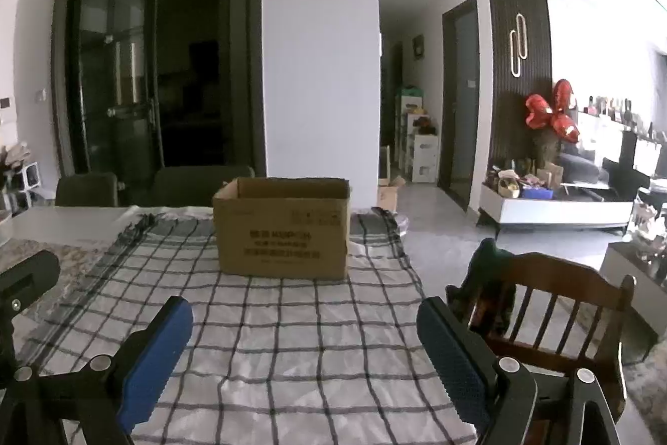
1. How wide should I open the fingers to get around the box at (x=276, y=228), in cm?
22.7 cm or so.
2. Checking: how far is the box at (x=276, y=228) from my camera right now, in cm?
It's roughly 50.7 cm from the lens.
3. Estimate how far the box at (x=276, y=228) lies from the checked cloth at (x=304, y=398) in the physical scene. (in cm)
Close to 27.6 cm.
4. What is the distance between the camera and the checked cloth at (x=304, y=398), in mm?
Depth: 308 mm.
